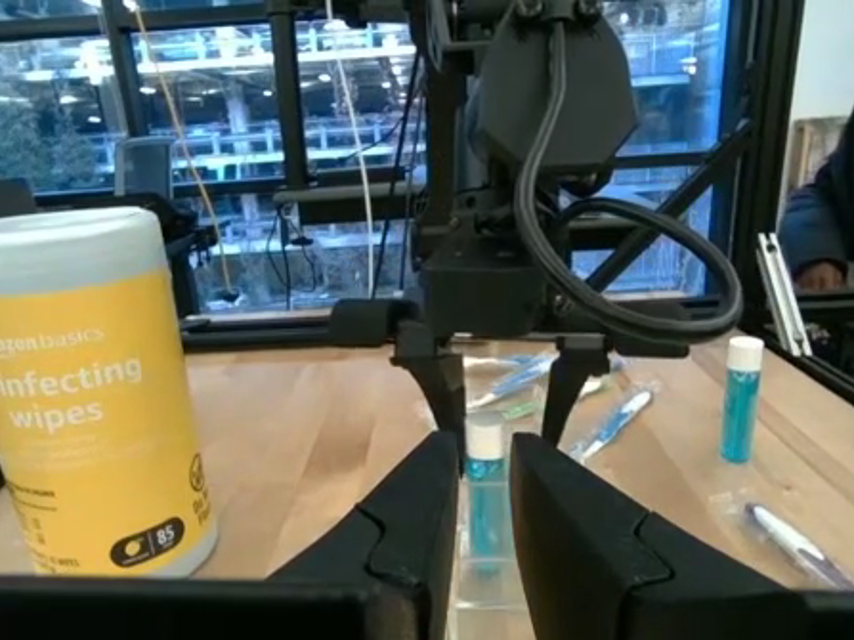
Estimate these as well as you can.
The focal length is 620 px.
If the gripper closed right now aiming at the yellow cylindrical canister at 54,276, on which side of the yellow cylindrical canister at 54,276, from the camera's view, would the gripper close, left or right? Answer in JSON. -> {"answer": "right"}
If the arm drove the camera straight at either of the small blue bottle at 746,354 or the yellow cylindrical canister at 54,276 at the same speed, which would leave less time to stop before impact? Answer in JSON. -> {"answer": "the yellow cylindrical canister"}
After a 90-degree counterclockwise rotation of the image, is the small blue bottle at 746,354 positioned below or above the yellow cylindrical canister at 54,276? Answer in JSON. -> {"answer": "above"}
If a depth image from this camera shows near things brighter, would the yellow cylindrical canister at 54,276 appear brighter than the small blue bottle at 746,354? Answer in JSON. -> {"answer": "yes"}
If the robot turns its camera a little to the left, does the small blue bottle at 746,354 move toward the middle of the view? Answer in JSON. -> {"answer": "no"}
